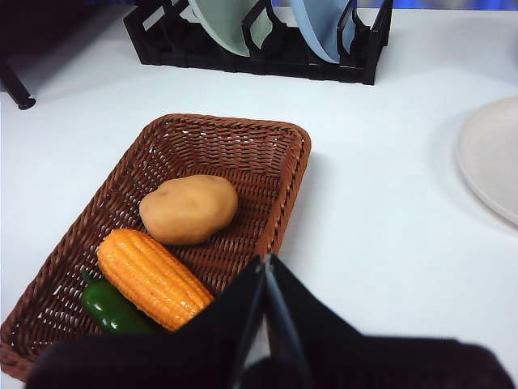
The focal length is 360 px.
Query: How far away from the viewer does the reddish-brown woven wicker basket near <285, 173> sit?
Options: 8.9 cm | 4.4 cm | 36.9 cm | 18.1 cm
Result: 36.9 cm
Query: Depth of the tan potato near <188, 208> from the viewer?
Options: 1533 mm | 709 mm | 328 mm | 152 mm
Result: 328 mm
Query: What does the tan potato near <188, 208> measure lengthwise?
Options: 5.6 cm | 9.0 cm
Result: 9.0 cm
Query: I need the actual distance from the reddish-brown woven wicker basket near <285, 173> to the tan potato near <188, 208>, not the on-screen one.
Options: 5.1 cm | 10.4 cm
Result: 10.4 cm
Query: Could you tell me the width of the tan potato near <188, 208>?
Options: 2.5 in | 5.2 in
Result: 2.5 in
